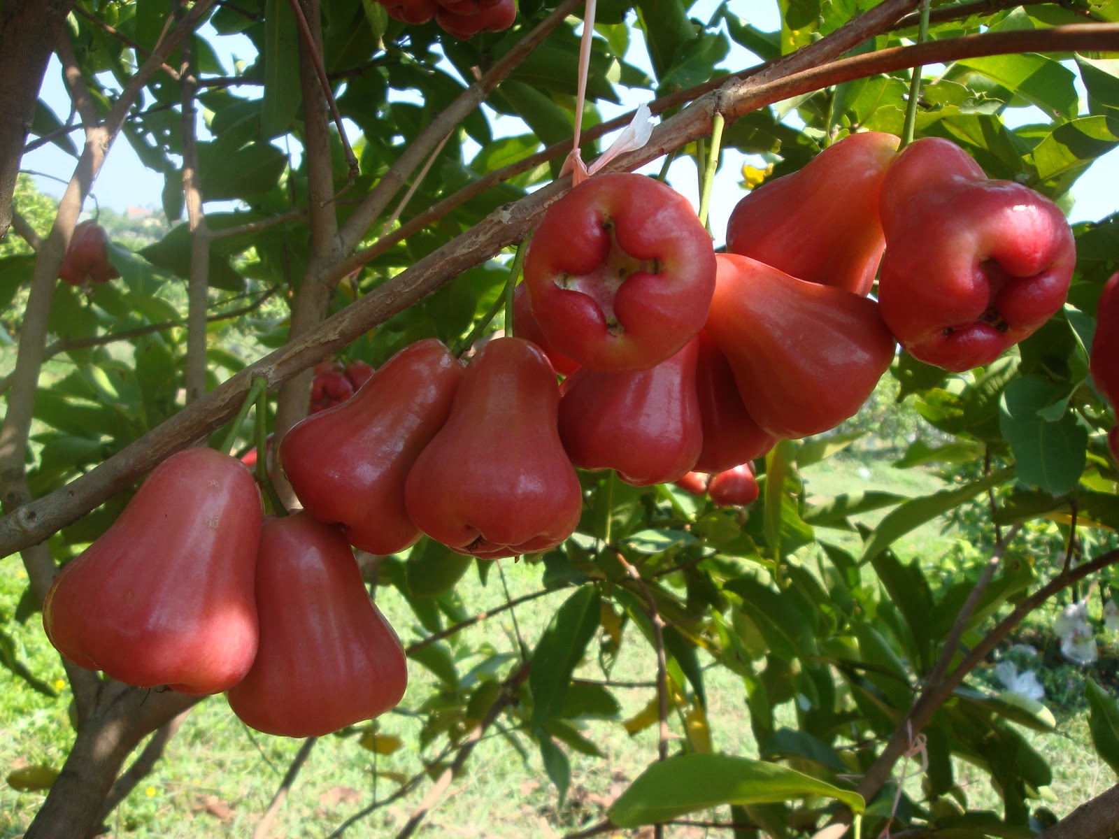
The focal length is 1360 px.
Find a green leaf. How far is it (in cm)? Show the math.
Location: (714, 788)
Endpoints: (613, 803), (857, 794)
Apparent size = sqrt((857 - 613)^2 + (803 - 794)^2) = 244 px
Real size: about 7.6 cm
Depth = focal length * real size / apparent size = 1360 * 7.6 / 244 = 42.4 cm
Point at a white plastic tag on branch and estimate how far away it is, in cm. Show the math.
Location: (615, 148)
Endpoints: (561, 175), (652, 120)
Apparent size = sqrt((652 - 561)^2 + (175 - 120)^2) = 106 px
Real size: about 2.8 cm
Depth = focal length * real size / apparent size = 1360 * 2.8 / 106 = 35.9 cm
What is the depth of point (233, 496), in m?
0.36
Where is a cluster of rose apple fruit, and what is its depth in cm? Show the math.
Location: (529, 430)
Endpoints: (67, 657), (1023, 187)
Apparent size = sqrt((1023 - 67)^2 + (657 - 187)^2) = 1065 px
Real size: about 28.0 cm
Depth = focal length * real size / apparent size = 1360 * 28.0 / 1065 = 35.8 cm
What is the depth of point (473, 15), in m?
0.52
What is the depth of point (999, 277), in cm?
34.1
